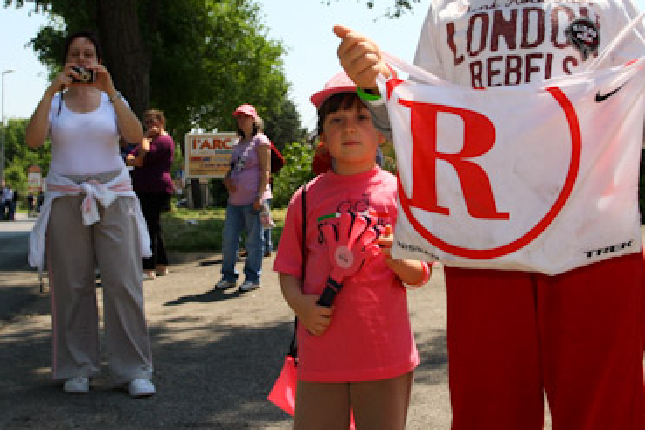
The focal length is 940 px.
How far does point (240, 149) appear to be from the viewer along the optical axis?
10042mm

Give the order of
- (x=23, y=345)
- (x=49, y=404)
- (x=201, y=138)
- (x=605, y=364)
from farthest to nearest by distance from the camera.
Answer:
(x=201, y=138) > (x=23, y=345) > (x=49, y=404) > (x=605, y=364)

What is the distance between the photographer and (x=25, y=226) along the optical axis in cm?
3710

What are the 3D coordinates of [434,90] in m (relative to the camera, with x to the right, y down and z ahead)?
(0.26, -0.30, 2.21)

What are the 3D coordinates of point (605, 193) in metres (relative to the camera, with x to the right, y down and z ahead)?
(0.62, -0.05, 2.07)

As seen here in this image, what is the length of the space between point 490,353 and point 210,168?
24.1 meters

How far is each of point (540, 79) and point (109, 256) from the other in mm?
3690

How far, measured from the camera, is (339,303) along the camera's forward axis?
284 cm

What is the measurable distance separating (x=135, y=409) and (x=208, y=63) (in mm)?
34799

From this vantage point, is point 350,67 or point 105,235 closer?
point 350,67

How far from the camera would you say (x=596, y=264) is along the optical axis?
2.05m

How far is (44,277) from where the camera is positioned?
1175 cm

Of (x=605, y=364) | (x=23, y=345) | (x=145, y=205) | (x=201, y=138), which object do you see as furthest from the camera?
(x=201, y=138)

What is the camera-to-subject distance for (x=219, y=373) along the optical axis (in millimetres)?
5733

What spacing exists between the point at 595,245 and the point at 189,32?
110 ft

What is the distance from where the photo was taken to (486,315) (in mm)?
2122

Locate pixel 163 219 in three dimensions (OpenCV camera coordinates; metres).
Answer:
(-3.09, 0.08, 18.09)

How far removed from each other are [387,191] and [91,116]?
2889 millimetres

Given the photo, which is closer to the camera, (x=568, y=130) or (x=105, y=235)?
(x=568, y=130)

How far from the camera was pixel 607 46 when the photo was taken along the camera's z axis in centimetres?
214

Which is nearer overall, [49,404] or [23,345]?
[49,404]

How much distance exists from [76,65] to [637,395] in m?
3.97

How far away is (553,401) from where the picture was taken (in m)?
2.08
